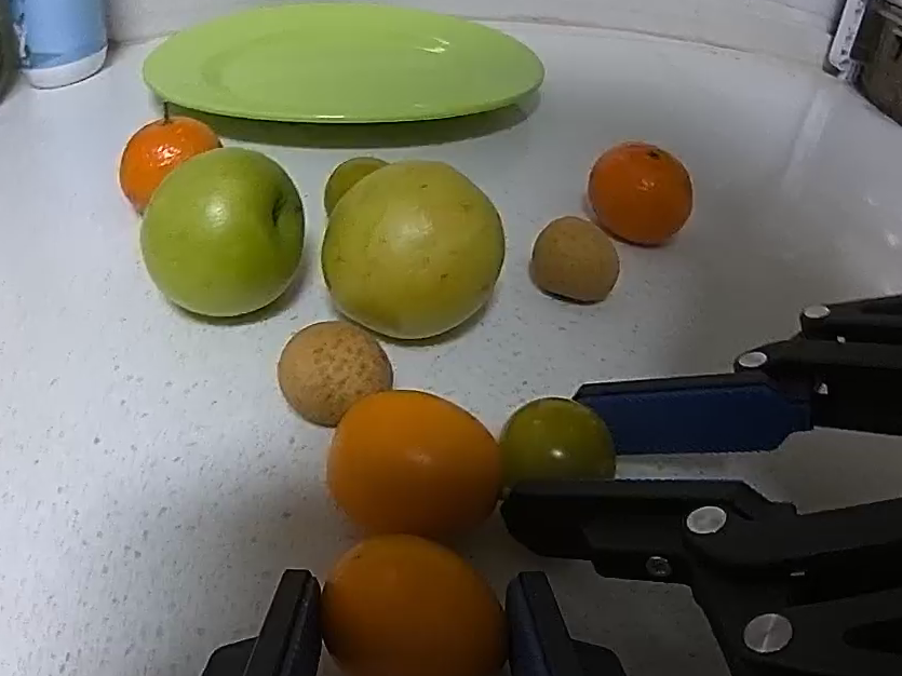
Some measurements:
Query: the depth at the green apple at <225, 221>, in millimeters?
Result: 166 mm
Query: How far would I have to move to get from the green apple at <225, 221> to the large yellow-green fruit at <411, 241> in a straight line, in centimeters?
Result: 5.0 cm
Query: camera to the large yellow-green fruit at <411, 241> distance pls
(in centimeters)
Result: 16.6 cm
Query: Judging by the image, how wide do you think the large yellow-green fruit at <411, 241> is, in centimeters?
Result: 4.9 cm
